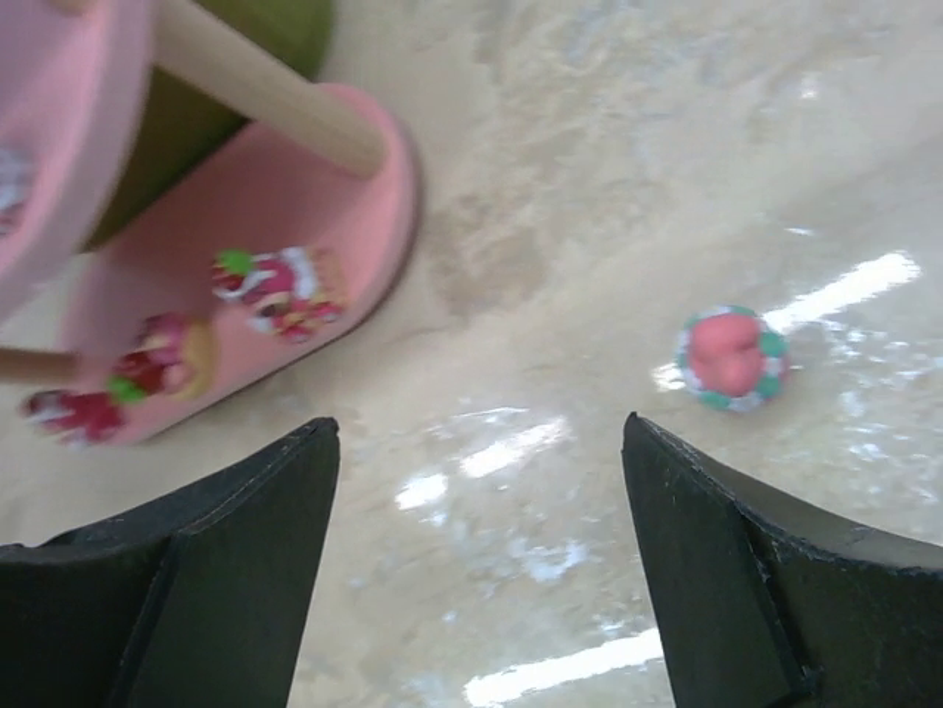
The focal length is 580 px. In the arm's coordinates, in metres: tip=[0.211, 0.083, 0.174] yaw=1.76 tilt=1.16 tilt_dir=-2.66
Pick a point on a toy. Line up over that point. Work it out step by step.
Toy: at (731, 362)
Spot straight below the gripper: (659, 453)
Gap right in the image: about 0.046 m
Gap up in the image: about 0.031 m
Image right, in the arm's axes = (cos(yaw), sin(yaw)) = (cos(1.76), sin(1.76)) = (-0.188, 0.982)
Image up, in the arm's axes = (-sin(yaw), cos(yaw)) = (-0.982, -0.188)
Move = gap right * image right + gap up * image up = 0.046 * (-0.188, 0.982) + 0.031 * (-0.982, -0.188) = (-0.039, 0.039) m
Target = tip + move = (0.211, 0.083) + (-0.039, 0.039) = (0.172, 0.122) m
Length of the move = sqrt((-0.039)^2 + 0.039^2) = 0.055 m
Lined up to begin with (within 0.02 m)? 0.055 >= 0.02, so no
